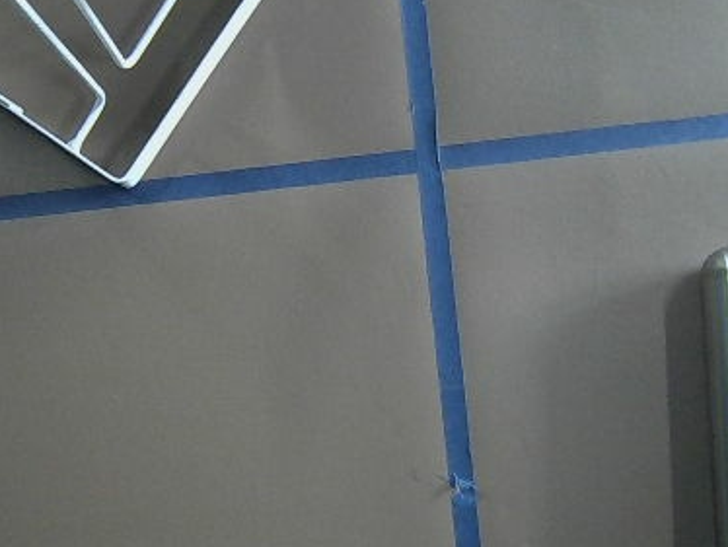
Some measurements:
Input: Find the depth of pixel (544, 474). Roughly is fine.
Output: 14 inches
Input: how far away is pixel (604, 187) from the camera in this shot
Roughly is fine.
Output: 15 inches
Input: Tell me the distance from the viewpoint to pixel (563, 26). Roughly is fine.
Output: 15 inches
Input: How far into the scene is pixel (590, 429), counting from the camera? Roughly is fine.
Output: 14 inches
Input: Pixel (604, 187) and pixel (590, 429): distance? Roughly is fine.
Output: 4 inches
